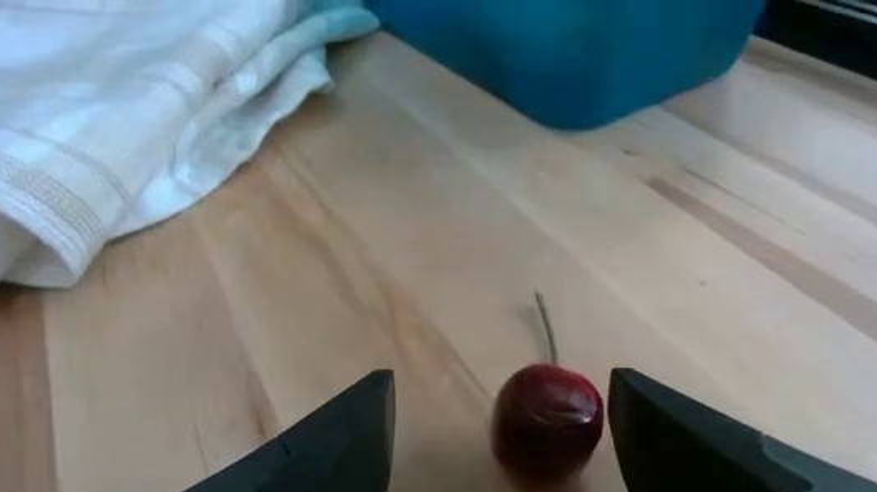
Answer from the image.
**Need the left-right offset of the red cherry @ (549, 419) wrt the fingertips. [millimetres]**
6 to the right

